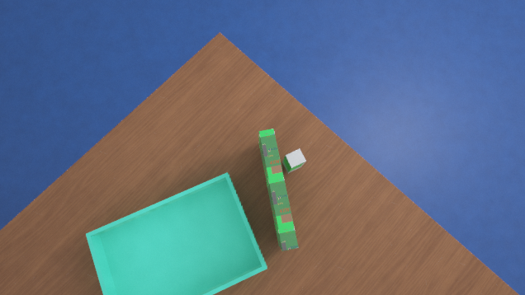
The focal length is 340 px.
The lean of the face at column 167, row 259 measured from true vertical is 90°.
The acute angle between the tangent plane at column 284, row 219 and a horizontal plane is 0°.
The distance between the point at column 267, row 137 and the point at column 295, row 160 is 82mm.
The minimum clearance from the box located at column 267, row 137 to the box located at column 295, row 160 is 15mm.
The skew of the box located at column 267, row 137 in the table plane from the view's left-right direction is 79°.
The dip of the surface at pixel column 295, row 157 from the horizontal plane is 0°.
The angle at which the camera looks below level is 79°.
